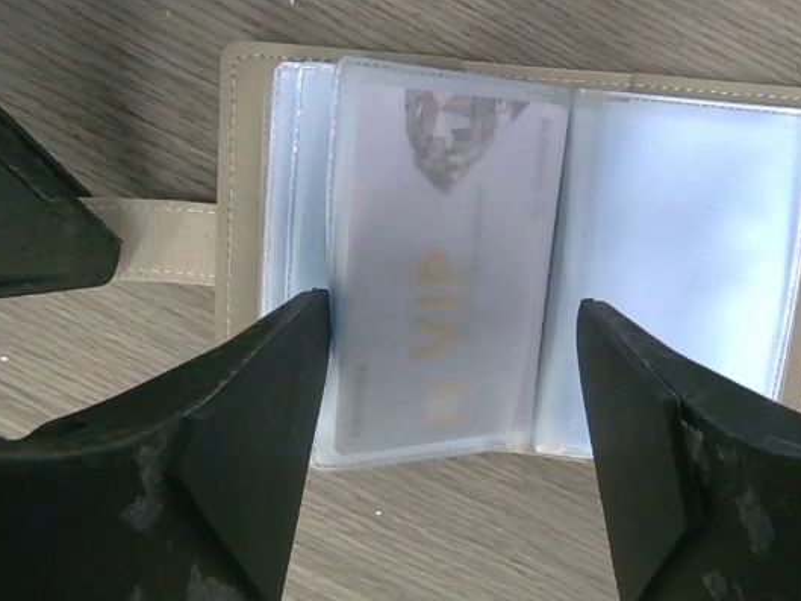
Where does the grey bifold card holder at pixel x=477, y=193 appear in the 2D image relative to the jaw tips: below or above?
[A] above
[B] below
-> A
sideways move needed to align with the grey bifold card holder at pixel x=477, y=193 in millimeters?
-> Right by 7 mm
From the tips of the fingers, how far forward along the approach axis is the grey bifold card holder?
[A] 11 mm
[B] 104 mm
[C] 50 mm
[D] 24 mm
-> D
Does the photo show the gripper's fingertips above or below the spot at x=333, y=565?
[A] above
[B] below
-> A
